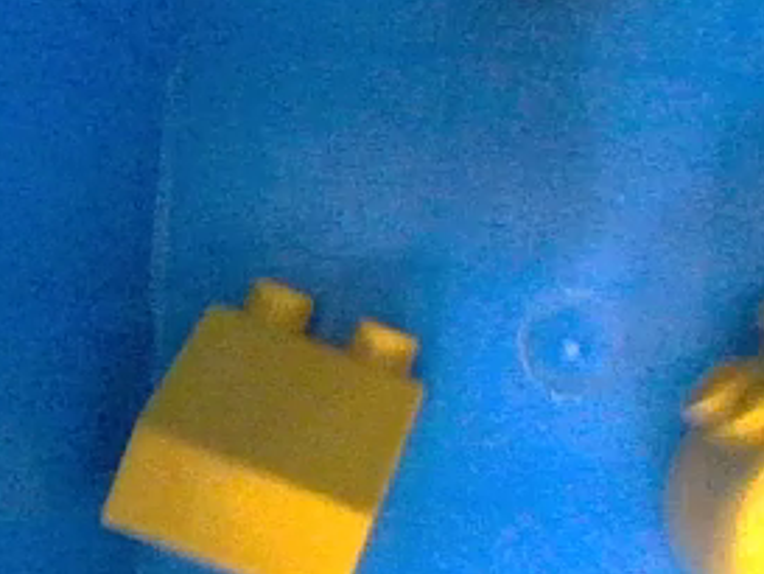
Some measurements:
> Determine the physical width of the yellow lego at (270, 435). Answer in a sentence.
The true width of the yellow lego at (270, 435) is 31 mm.
